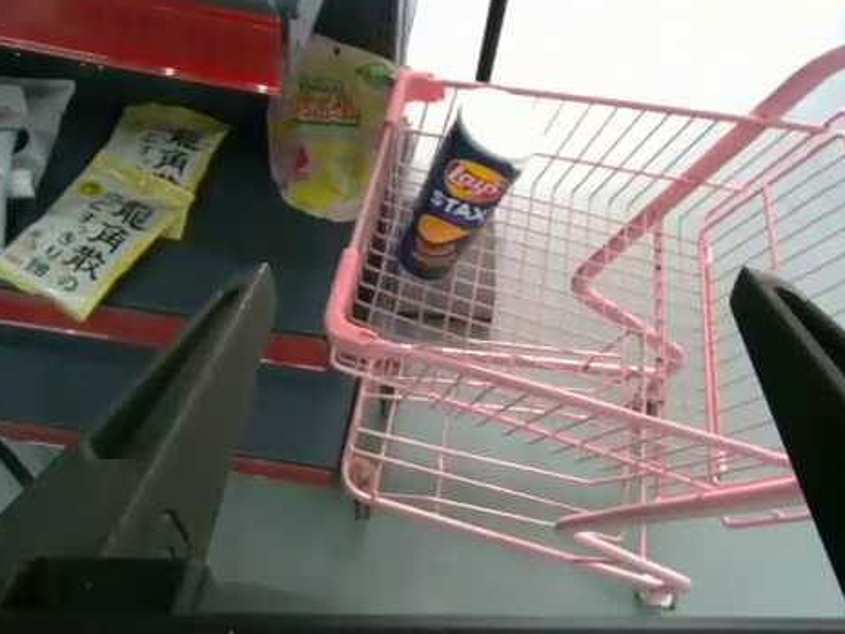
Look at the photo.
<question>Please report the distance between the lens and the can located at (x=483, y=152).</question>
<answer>Close to 17.6 in.</answer>
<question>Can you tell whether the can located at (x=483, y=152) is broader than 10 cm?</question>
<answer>no</answer>
